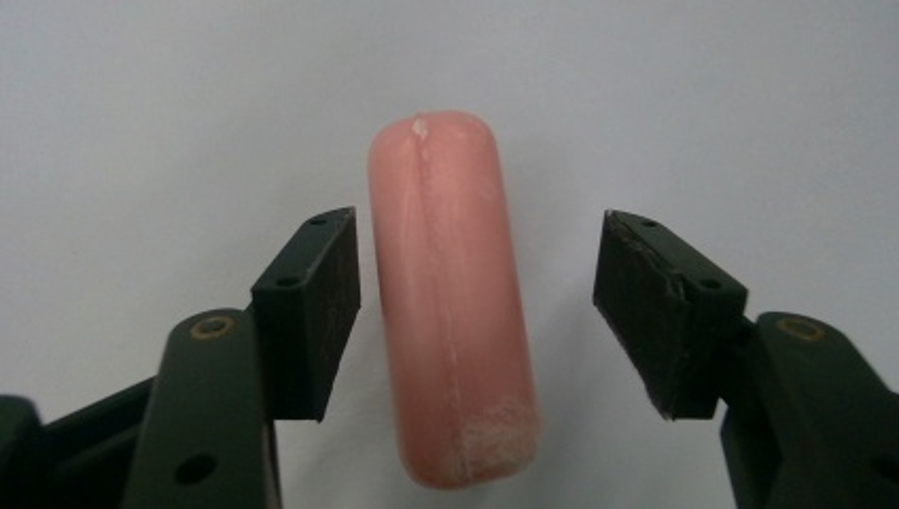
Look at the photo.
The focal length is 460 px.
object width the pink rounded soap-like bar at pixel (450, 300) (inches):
1.1
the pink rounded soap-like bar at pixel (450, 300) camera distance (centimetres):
9.2
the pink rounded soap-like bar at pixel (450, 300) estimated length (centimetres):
7.6
